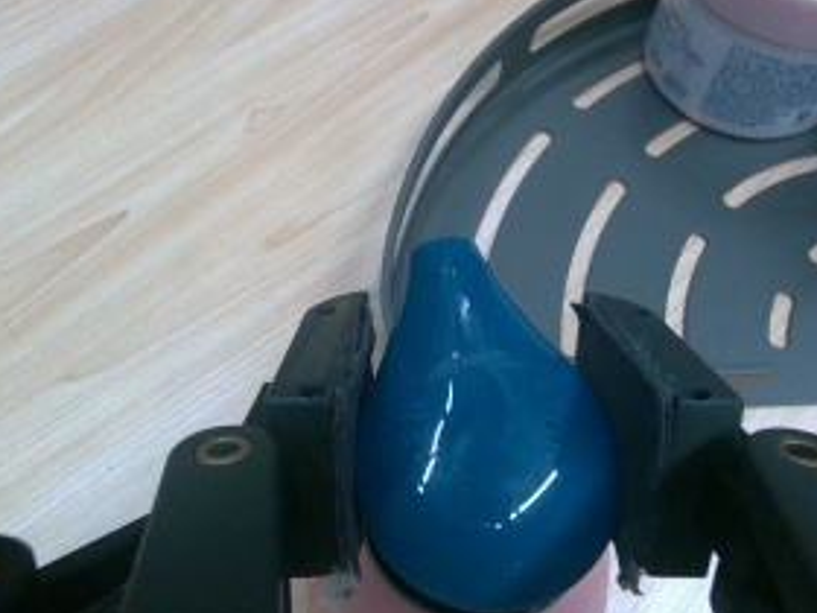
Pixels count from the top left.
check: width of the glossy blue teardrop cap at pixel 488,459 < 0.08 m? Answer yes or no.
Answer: Yes.
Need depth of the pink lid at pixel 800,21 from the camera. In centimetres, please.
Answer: 22.8 cm.
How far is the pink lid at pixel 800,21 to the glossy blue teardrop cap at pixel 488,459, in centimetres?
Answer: Roughly 23.2 cm.
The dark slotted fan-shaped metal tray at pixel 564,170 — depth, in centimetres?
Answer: That's 27.5 cm.
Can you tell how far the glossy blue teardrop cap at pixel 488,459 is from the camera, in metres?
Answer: Its depth is about 0.086 m.
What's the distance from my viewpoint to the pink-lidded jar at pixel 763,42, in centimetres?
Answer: Looks like 24.0 cm.
